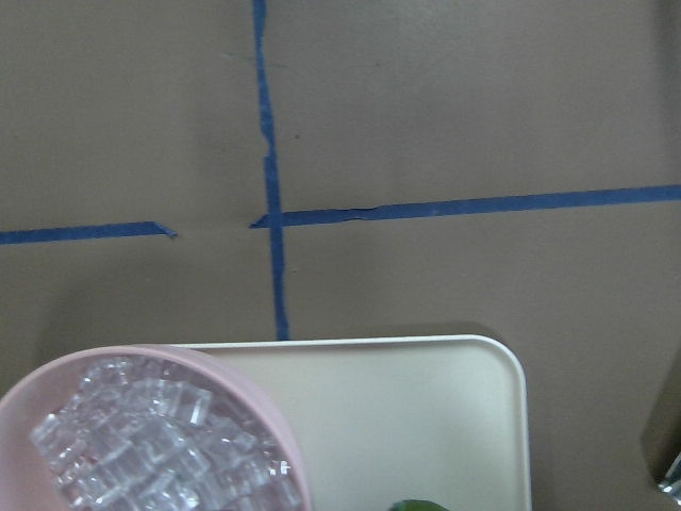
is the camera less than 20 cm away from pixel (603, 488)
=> No.
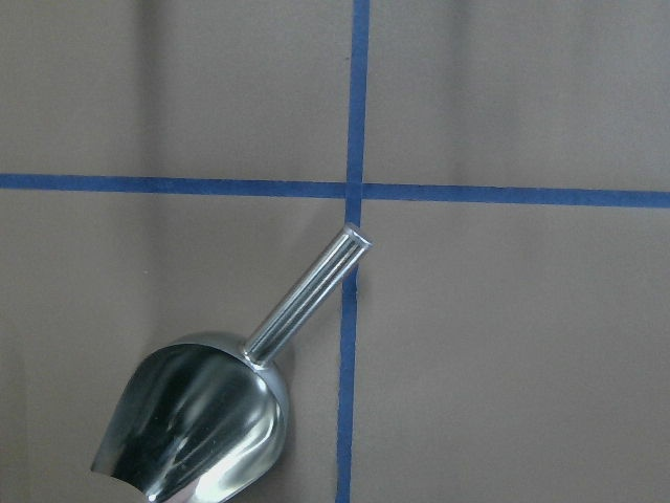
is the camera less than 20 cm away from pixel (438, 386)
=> No.
